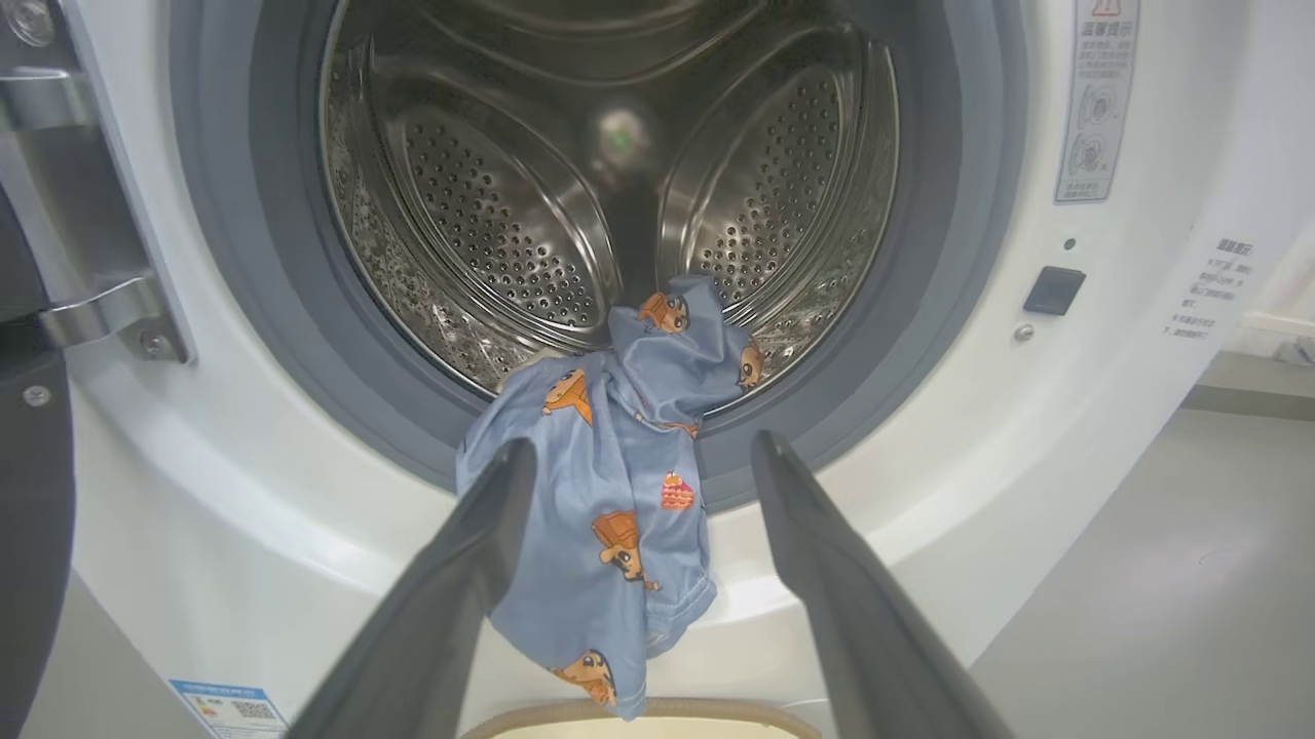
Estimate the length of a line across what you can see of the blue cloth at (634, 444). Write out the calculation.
Physical span ≈ 25.1 cm
Endpoints: (511, 641), (720, 310)
Span in the image = √((720 − 511)² + (641 − 310)²) = 391 px
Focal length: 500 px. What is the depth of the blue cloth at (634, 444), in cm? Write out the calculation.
Depth = focal length × physical span / span in the image = 500 × 25.1 / 391 = 32.1 cm
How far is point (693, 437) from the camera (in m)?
0.314
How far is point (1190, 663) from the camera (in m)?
0.583
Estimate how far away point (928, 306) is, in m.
0.232
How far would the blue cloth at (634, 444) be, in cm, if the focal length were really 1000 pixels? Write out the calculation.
Depth = focal length × physical span / span in the image = 1000 × 25.1 / 391 = 64.2 cm
